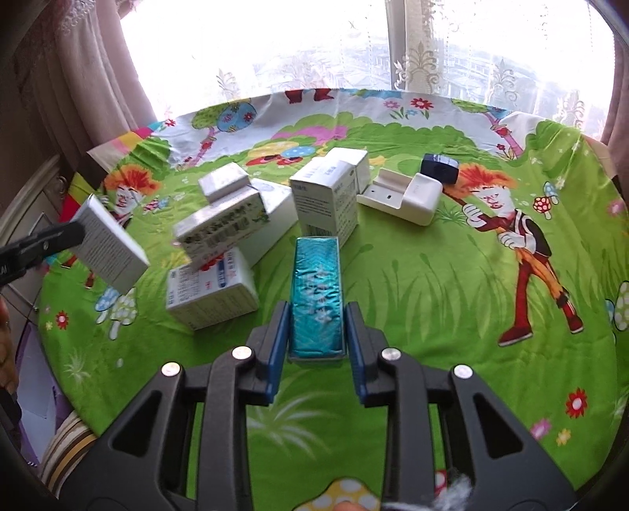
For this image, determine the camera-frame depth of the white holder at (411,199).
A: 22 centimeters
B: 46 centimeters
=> A
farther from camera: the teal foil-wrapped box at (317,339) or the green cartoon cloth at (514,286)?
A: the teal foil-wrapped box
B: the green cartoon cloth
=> B
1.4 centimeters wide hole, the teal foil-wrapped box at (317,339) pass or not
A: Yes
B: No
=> B
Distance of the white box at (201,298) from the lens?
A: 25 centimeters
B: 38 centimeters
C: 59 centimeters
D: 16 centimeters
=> D
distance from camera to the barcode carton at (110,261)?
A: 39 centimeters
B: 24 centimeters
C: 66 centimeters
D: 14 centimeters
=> D
